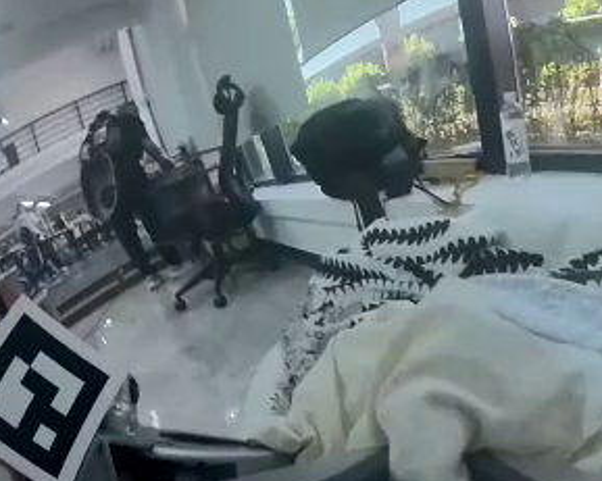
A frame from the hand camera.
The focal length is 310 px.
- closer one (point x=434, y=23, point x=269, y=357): Point x=269, y=357.
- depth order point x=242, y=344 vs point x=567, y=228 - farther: Point x=242, y=344.
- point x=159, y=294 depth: 2461 mm.
